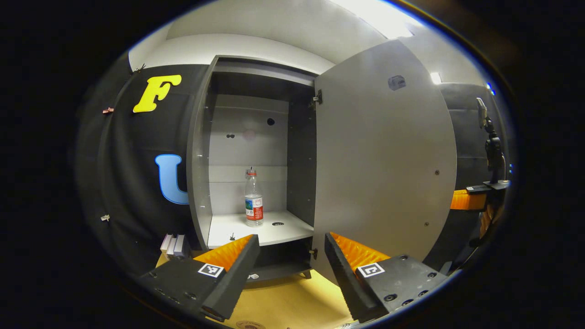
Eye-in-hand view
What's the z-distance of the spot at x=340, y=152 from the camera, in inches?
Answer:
Depth: 13.6 inches.
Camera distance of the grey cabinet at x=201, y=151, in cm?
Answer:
About 37.4 centimetres.
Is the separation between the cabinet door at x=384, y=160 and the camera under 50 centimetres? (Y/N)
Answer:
Y
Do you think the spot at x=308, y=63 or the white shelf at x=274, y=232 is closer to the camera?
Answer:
The white shelf at x=274, y=232 is the nearer one.
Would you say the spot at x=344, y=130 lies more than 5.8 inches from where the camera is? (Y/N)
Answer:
Y
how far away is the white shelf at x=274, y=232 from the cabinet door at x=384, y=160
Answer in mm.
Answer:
I get 402 millimetres.
